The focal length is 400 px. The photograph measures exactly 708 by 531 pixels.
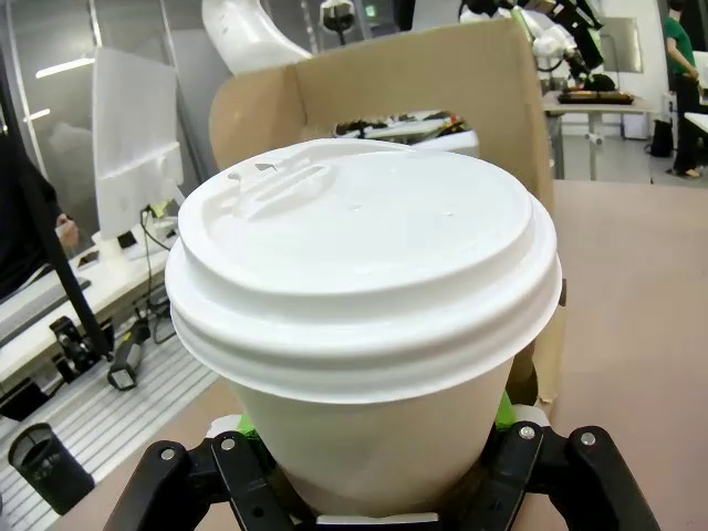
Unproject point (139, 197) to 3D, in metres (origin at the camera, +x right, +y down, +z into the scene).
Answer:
(-0.452, -0.162, 0.755)

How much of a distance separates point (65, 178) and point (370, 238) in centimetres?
277.3

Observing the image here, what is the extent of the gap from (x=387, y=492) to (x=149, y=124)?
1027mm

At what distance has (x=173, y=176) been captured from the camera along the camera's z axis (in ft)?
3.29

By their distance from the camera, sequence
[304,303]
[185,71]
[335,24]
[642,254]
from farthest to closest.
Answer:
[185,71] → [335,24] → [642,254] → [304,303]

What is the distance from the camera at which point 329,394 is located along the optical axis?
6.2cm

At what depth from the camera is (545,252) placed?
0.229 feet

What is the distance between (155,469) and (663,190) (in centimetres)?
73.2

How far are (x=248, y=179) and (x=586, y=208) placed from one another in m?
0.56

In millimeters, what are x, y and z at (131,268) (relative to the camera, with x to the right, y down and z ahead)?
(-518, -14, 834)

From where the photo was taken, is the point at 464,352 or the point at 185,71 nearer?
the point at 464,352

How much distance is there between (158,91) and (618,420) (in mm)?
1138

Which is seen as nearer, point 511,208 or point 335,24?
point 511,208

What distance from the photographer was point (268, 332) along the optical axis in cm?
6.2

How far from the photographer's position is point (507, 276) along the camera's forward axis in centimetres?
6.5

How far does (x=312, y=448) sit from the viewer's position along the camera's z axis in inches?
3.11

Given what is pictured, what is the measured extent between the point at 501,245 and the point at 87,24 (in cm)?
308.6

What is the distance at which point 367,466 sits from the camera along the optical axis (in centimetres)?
8.0

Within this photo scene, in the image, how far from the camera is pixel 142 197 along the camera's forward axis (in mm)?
769

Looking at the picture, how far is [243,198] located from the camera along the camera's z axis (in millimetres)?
90

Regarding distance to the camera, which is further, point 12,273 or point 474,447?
point 12,273

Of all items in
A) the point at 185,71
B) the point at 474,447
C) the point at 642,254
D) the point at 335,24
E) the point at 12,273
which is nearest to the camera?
the point at 474,447

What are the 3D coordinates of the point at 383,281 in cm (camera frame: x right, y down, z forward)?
(0.4, 0.1, 5.9)
